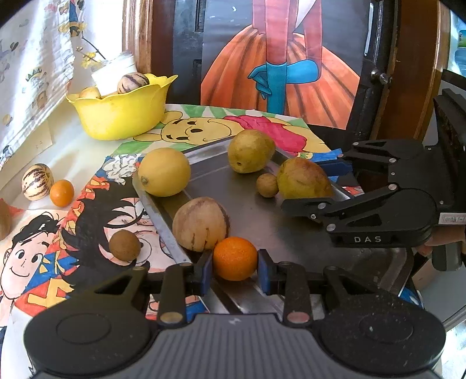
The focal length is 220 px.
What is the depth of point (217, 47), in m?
0.563
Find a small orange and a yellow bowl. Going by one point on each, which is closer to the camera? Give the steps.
Small orange: pixel (235, 255), depth ≈ 14.1 cm
Yellow bowl: pixel (118, 116), depth ≈ 29.3 cm
Compare the depths: 14.1 < 29.3
Closer to the camera: small orange
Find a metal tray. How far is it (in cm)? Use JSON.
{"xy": [298, 240], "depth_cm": 20.0}
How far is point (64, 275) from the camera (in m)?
0.140
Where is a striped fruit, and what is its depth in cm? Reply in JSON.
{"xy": [133, 80], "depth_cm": 26.1}
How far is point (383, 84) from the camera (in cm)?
62.9
